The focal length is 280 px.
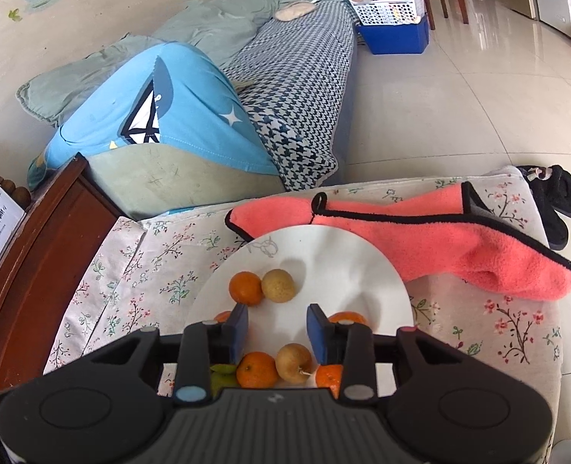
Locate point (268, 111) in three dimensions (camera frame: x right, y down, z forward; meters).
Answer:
(-0.023, -0.176, 0.391)

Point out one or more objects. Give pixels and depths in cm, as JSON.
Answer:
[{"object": "white plate", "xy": [336, 262], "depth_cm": 23.0}, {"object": "blue cushion", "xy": [172, 100], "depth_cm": 28.0}, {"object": "yellowish pear", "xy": [277, 286], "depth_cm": 22.4}, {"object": "pink cloth", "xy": [450, 242], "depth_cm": 17.4}]

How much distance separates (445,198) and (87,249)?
20.21 inches

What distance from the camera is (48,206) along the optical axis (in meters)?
0.327

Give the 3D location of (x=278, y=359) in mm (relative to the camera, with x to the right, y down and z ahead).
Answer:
(-4, 88, 184)

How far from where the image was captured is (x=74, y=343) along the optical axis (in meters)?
0.316

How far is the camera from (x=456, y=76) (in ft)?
3.076

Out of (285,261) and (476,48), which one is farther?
(476,48)

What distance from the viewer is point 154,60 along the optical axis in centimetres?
25.0

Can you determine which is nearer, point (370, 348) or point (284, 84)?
point (370, 348)

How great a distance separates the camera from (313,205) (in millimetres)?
269

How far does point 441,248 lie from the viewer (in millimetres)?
178

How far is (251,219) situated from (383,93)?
41.01 inches

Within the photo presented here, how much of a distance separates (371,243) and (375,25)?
154.0cm

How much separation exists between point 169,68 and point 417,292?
325 mm

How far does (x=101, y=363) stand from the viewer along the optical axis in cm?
5.8

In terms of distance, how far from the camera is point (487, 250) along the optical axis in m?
0.160

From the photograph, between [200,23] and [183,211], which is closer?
[183,211]
